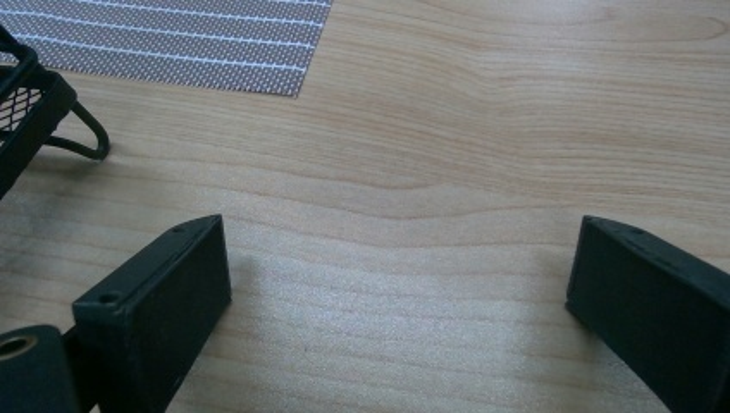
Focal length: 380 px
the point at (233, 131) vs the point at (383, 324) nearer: The point at (383, 324).
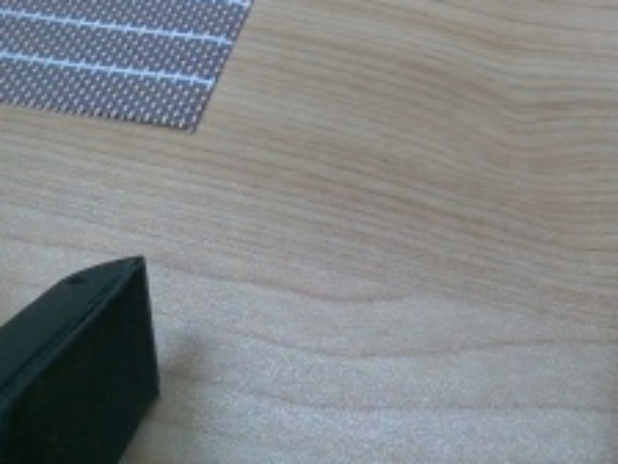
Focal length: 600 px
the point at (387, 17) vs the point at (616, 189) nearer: The point at (616, 189).
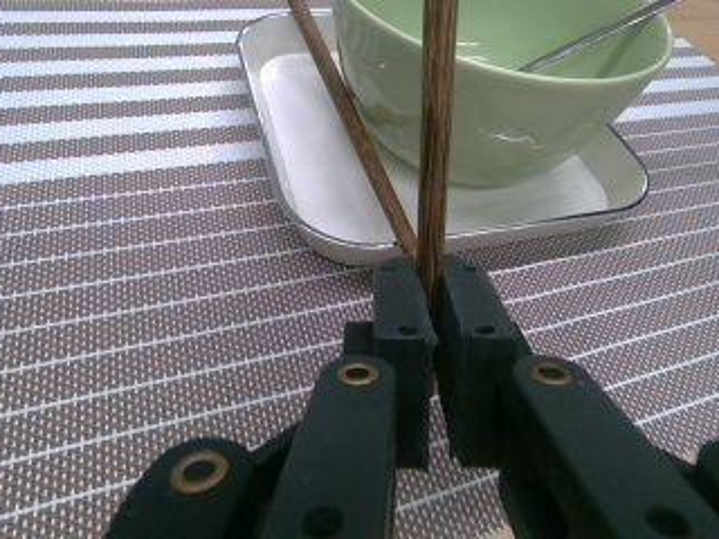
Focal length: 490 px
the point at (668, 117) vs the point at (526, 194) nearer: The point at (526, 194).
